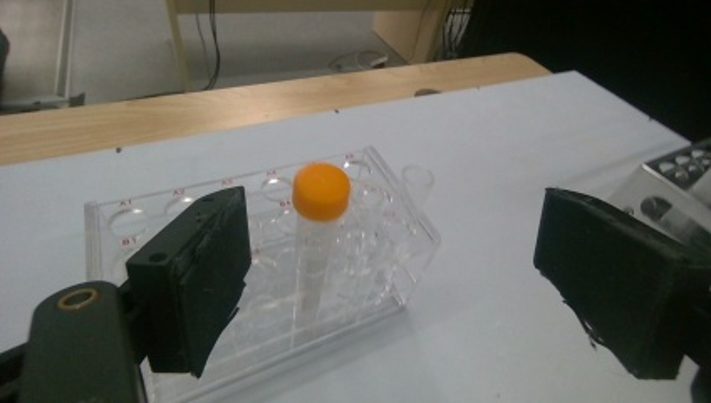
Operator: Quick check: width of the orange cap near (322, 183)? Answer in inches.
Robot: about 0.8 in
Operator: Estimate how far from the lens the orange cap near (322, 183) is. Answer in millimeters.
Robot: about 131 mm
